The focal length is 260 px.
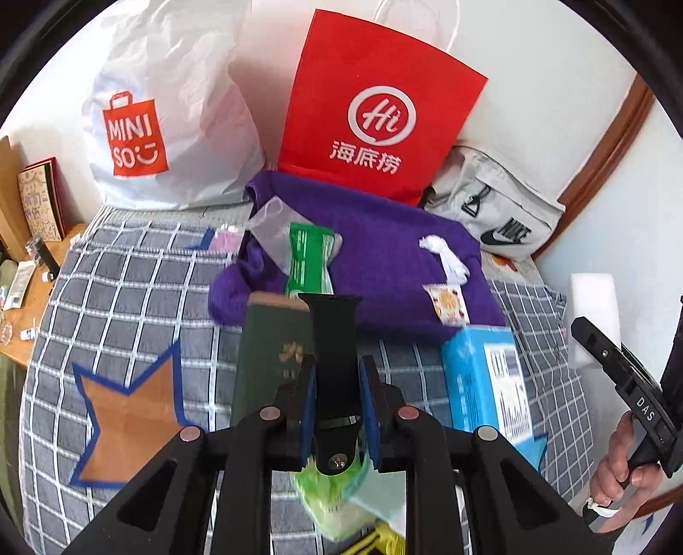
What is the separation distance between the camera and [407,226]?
0.389 metres

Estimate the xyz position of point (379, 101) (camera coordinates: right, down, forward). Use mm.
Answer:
(51, -233, 247)

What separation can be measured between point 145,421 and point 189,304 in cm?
12.4

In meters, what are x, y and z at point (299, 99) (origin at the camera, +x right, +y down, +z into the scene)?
(-0.044, -0.234, 0.245)

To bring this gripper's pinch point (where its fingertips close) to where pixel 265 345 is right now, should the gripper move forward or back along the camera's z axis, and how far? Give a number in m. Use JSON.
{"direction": "forward", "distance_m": 0.049}

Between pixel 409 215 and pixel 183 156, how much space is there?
323mm

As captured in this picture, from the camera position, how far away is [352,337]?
12.1 cm

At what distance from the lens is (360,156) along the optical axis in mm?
315

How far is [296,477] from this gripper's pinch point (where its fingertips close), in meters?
0.109

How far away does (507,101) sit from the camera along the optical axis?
31.3cm

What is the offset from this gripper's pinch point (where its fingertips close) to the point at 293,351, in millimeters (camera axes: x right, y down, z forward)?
(-30, 4, 52)

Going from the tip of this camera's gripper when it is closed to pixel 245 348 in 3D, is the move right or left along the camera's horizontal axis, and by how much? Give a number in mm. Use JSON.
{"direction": "left", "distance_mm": 64}

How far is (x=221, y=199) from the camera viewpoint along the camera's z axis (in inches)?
11.57

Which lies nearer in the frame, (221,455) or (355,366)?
(221,455)

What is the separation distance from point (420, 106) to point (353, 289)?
24.7cm

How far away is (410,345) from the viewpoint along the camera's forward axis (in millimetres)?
288

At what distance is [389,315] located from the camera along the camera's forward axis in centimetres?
29.4

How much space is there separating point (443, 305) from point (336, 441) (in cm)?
26.5

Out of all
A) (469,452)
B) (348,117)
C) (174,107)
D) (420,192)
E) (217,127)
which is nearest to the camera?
(469,452)

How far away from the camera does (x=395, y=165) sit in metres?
0.328

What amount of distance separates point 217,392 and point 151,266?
162 mm

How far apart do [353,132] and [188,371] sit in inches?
12.85

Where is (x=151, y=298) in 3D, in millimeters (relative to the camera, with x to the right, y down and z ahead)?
(-192, 2, 224)

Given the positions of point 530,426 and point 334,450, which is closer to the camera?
point 334,450

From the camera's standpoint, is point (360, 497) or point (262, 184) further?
point (262, 184)

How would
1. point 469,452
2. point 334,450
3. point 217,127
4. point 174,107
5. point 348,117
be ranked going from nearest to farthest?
point 469,452
point 334,450
point 174,107
point 217,127
point 348,117

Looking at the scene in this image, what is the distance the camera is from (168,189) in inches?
9.55
